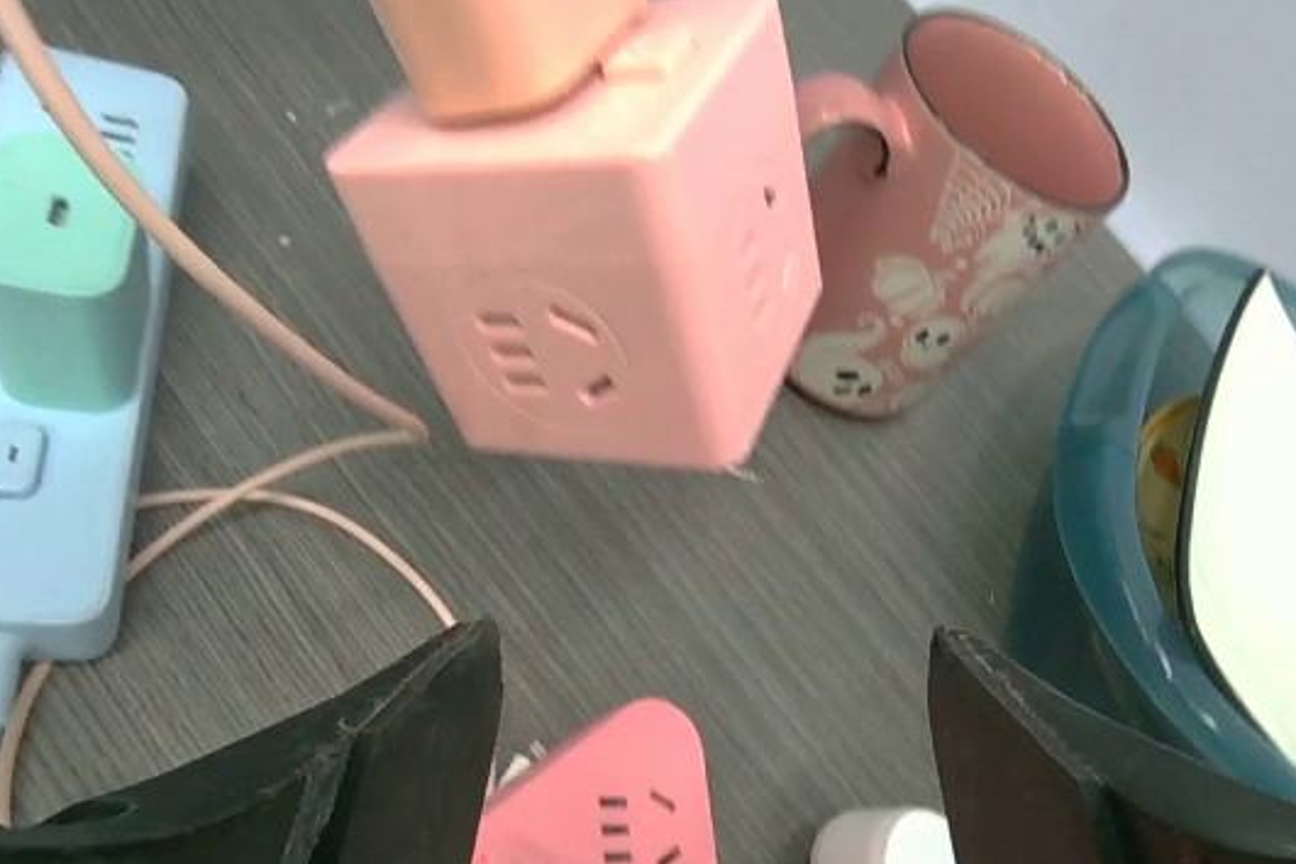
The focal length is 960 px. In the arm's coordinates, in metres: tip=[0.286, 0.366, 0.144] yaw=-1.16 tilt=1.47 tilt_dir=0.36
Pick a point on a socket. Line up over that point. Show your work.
Socket: at (37, 479)
Spot straight below the gripper: (552, 815)
Error right in the image ≈ -0.123 m
Error up in the image ≈ 0.058 m
Image right, in the arm's axes = (cos(yaw), sin(yaw)) = (cos(-1.16), sin(-1.16)) = (0.399, -0.917)
Image up, in the arm's axes = (-sin(yaw), cos(yaw)) = (0.917, 0.399)
Move = error right × image right + error up × image up = -0.123 × (0.399, -0.917) + 0.058 × (0.917, 0.399) = (0.004, 0.136) m
New position = tip + move = (0.286, 0.366) + (0.004, 0.136) = (0.290, 0.502) m
Length of the move = √(0.004² + 0.136²) = 0.136 m
Lined up to begin with (within 0.02 m)? 0.136 ≥ 0.02, so no
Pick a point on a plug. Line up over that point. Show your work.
Plug: at (54, 259)
Spot straight below the gripper: (552, 815)
Error right in the image ≈ -0.124 m
Error up in the image ≈ 0.083 m
Image right, in the arm's axes = (cos(yaw), sin(yaw)) = (cos(-1.16), sin(-1.16)) = (0.399, -0.917)
Image up, in the arm's axes = (-sin(yaw), cos(yaw)) = (0.917, 0.399)
Move = error right × image right + error up × image up = -0.124 × (0.399, -0.917) + 0.083 × (0.917, 0.399) = (0.027, 0.147) m
New position = tip + move = (0.286, 0.366) + (0.027, 0.147) = (0.313, 0.513) m
Length of the move = √(0.027² + 0.147²) = 0.149 m
Lined up to begin with (within 0.02 m)? 0.149 ≥ 0.02, so no
